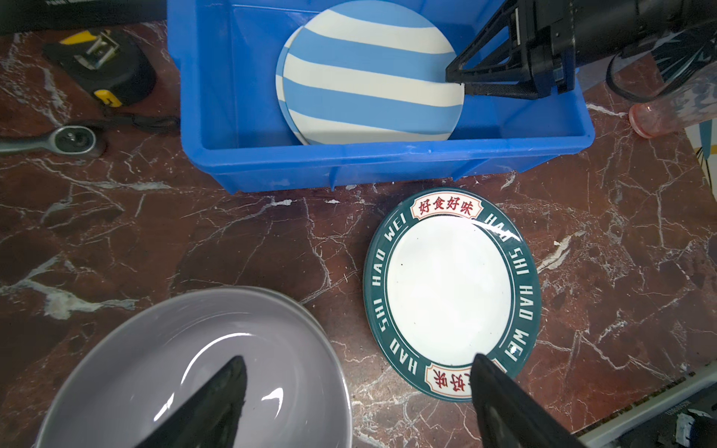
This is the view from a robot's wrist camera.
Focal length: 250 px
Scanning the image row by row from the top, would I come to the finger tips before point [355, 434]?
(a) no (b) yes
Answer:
(b) yes
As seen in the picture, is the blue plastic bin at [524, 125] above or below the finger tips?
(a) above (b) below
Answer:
(a) above
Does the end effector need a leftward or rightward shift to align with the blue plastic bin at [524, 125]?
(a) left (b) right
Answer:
(b) right
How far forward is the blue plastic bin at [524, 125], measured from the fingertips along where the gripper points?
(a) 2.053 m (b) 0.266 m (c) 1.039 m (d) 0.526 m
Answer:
(b) 0.266 m
